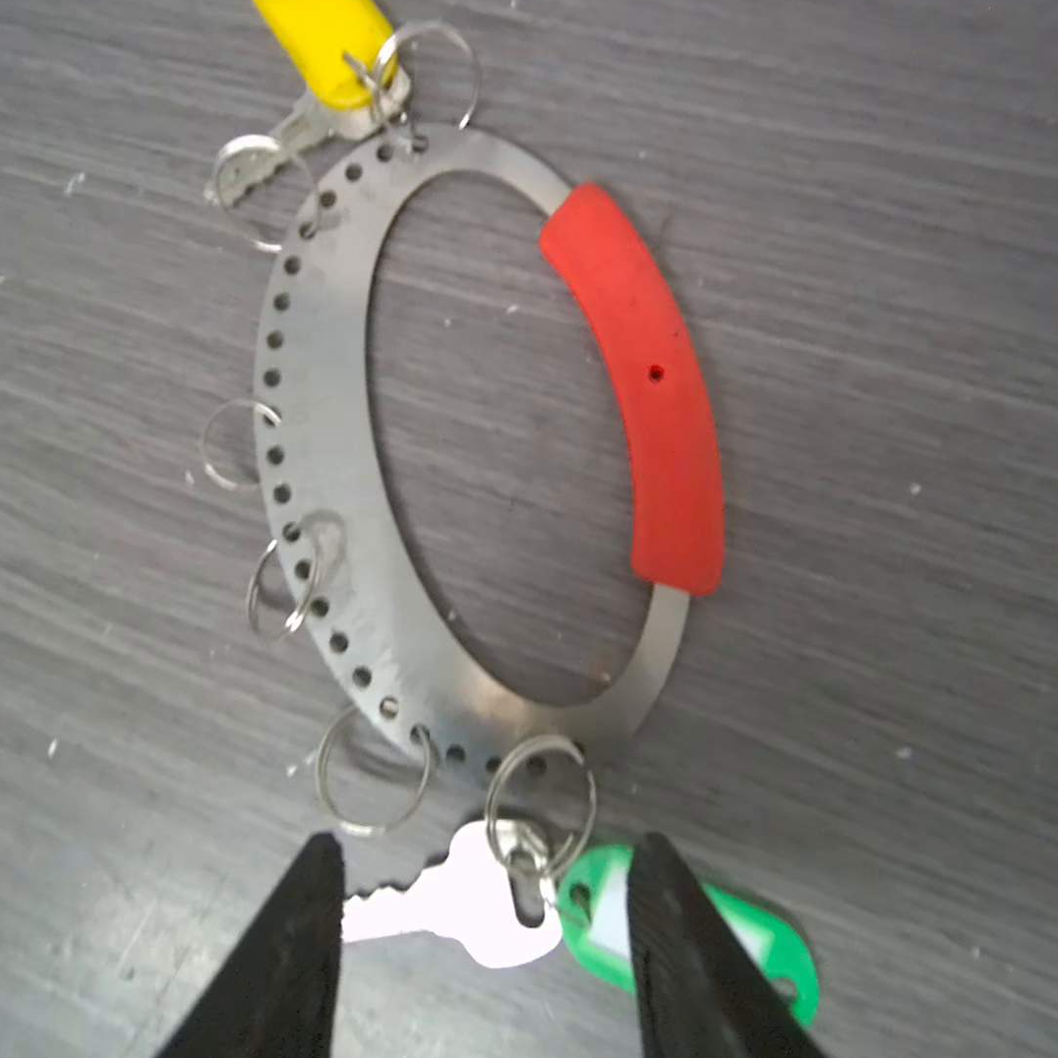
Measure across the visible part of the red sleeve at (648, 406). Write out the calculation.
Physical size: about 8.3 cm
Edge pixels: (585, 184), (702, 595)
Apparent size = sqrt((702 - 585)^2 + (595 - 184)^2) = 427 px
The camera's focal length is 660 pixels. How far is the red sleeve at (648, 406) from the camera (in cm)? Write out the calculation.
Depth = focal length * physical size / apparent size = 660 * 8.3 / 427 = 12.8 cm
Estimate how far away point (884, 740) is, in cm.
12.4
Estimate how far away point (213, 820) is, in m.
0.139
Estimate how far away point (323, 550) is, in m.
0.142
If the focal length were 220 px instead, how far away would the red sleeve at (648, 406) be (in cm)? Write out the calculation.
Depth = focal length * physical size / apparent size = 220 * 8.3 / 427 = 4.3 cm
